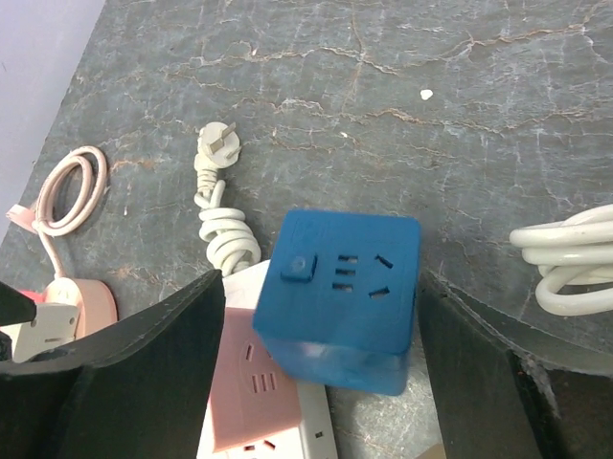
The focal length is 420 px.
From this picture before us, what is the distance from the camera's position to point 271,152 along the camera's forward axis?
0.294 meters

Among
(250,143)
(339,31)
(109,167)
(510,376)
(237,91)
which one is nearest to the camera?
(510,376)

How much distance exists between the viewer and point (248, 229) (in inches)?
10.78

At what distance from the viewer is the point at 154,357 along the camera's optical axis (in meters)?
0.088

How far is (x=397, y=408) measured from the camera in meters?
0.206

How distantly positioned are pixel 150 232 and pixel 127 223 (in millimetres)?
39

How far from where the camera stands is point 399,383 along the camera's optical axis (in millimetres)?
158

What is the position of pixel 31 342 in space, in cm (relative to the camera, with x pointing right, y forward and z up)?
(-19.4, 29.8, -8.0)

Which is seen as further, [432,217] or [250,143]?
[250,143]

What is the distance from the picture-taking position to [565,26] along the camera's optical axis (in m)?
0.196

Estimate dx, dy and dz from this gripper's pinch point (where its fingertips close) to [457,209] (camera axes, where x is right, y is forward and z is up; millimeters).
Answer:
(72, 60, 27)

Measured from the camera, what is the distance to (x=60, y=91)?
1.910 feet

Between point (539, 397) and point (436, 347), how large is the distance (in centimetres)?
5.8

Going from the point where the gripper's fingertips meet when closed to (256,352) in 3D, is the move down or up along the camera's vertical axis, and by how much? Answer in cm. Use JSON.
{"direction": "down", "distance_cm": 3.9}

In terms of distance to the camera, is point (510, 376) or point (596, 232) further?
point (596, 232)

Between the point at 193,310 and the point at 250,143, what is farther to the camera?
the point at 250,143

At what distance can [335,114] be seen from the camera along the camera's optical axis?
267 millimetres

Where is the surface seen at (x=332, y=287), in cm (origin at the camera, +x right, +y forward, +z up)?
(1.0, 14.8, -2.1)

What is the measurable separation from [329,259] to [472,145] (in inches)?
4.33

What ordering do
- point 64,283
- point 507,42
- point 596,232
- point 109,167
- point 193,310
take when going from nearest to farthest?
point 193,310 < point 596,232 < point 507,42 < point 64,283 < point 109,167

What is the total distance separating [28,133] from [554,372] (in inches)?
26.97

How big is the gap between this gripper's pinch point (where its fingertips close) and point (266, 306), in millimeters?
23

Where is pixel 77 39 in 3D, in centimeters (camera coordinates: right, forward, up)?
(-30.8, 56.7, 25.6)

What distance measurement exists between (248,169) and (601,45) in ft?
0.717

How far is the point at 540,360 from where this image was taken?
0.068 m

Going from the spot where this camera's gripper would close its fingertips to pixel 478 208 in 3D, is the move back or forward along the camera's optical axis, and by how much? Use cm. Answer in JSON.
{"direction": "forward", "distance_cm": 5.3}

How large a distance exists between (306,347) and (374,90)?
17.2 centimetres
